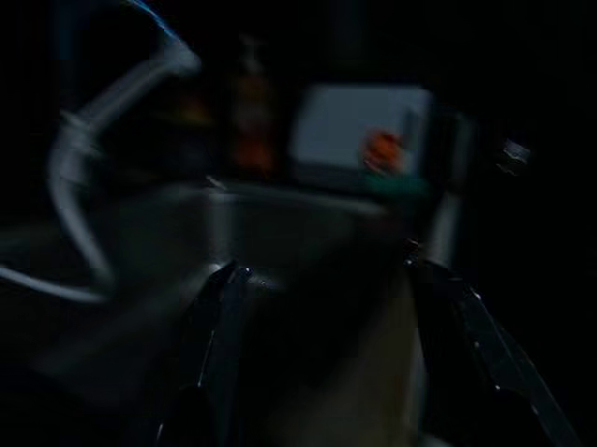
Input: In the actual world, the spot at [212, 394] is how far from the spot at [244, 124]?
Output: The distance is about 80.1 cm.
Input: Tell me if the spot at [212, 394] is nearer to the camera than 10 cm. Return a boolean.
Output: True
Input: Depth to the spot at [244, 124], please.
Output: It's 82.6 cm away.
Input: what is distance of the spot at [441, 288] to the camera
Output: Maybe 8.8 cm.
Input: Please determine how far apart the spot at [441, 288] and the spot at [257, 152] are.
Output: Somewhere around 78.4 cm.
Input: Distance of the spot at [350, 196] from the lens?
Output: 70.8 cm.
